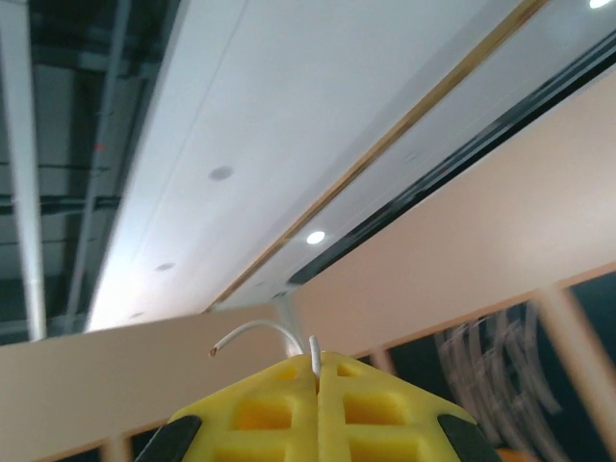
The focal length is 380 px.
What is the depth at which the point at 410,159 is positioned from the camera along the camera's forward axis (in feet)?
9.909

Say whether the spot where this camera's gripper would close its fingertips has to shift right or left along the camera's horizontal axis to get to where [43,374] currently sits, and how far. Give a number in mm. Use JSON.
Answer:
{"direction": "left", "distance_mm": 472}

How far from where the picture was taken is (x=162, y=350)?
79.7 cm

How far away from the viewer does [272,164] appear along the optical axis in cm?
245.9

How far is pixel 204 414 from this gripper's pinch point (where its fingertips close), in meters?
0.035

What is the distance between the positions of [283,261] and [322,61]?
101.26 inches

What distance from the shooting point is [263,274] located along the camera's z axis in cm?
425.6

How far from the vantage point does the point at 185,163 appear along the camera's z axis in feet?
7.060

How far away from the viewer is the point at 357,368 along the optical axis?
0.081m

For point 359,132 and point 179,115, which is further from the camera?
point 359,132

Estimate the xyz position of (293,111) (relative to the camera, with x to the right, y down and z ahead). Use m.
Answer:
(-0.079, -0.670, 2.054)

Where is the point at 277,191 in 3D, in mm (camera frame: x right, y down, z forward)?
(-221, -324, 2805)

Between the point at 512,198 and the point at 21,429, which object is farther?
the point at 21,429

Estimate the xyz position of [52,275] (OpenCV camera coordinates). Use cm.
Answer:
(-278.7, 44.4, 411.3)

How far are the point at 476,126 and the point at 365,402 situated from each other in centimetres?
325.6

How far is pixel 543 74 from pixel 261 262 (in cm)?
282.9

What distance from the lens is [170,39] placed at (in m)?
1.481

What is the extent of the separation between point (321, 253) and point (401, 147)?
1802mm

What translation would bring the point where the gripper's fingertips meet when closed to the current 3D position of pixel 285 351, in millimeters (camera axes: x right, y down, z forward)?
(-58, 259, 861)

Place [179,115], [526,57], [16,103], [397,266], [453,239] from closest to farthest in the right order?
1. [453,239]
2. [397,266]
3. [16,103]
4. [179,115]
5. [526,57]

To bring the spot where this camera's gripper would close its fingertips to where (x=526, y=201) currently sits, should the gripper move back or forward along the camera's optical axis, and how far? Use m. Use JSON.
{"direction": "forward", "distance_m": 0.429}

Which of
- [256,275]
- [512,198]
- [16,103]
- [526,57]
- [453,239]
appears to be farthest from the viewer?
[256,275]

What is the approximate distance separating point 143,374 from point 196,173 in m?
1.682

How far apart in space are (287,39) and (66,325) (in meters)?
3.821

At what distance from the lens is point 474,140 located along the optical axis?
3169mm

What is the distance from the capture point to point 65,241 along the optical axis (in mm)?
3667

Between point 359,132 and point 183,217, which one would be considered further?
point 183,217
